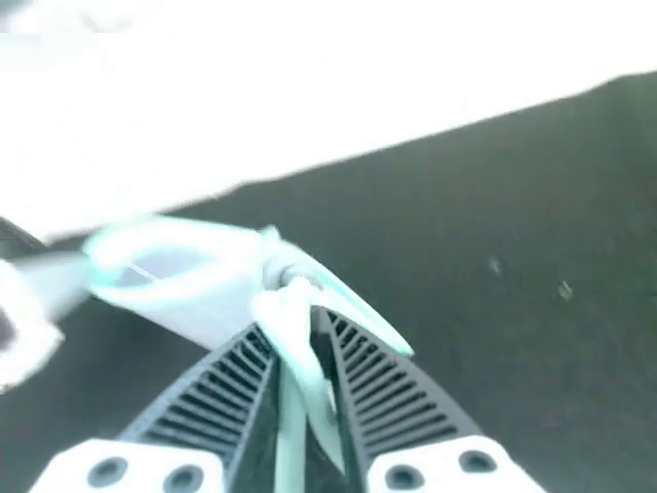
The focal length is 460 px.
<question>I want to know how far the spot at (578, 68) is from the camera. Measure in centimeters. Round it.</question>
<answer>Its depth is about 47 centimeters.</answer>
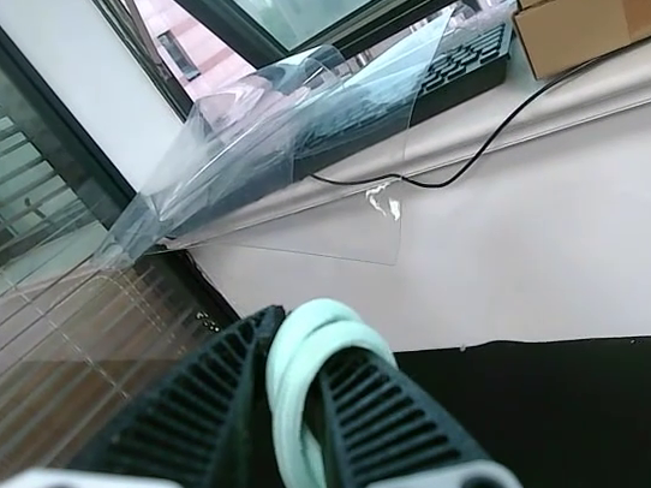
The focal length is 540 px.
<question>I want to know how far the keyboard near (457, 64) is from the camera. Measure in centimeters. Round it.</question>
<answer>Its depth is about 44 centimeters.</answer>
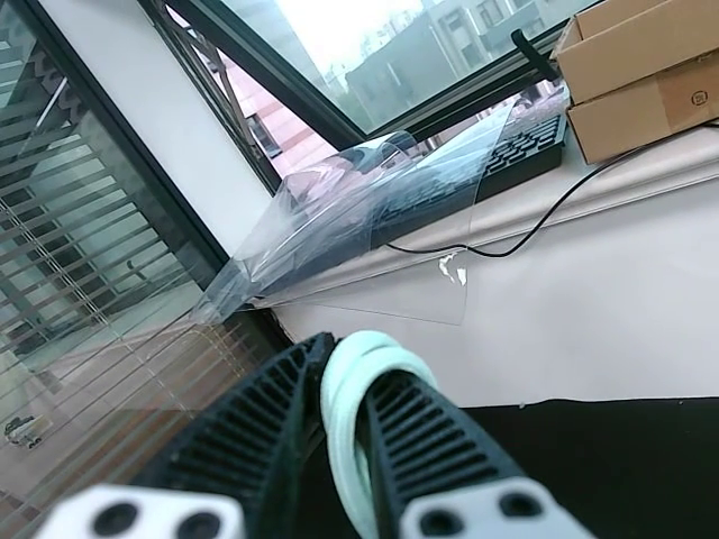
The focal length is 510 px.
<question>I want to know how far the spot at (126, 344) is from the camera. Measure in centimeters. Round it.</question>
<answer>Its depth is about 65 centimeters.</answer>
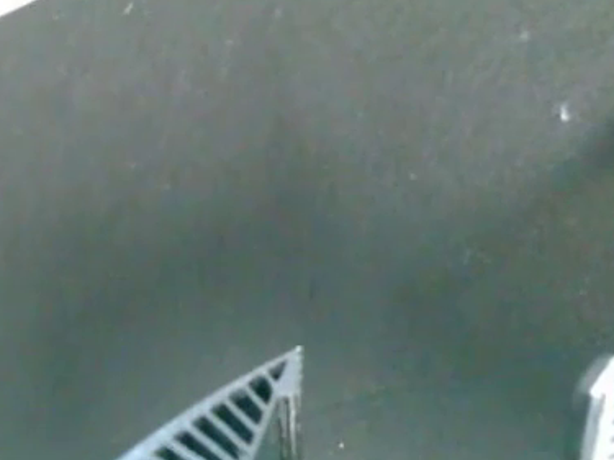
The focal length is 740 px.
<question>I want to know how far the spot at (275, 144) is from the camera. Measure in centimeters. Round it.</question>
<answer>Its depth is about 35 centimeters.</answer>
